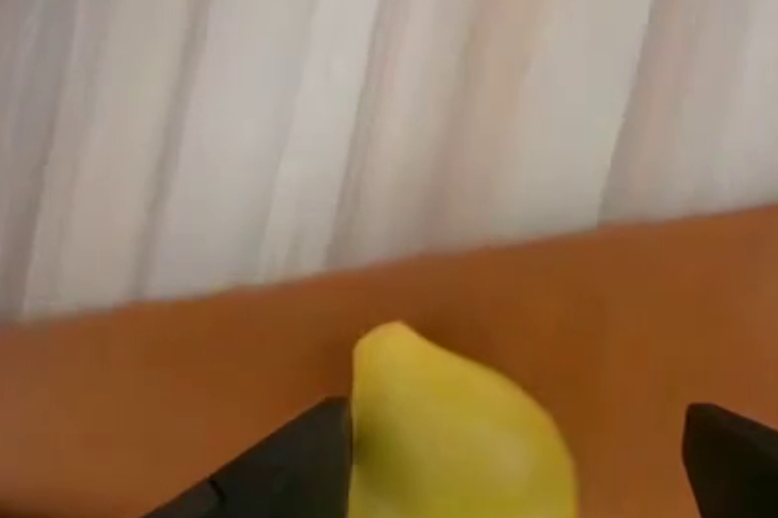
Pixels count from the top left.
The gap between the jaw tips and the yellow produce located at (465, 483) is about 1.4 centimetres.
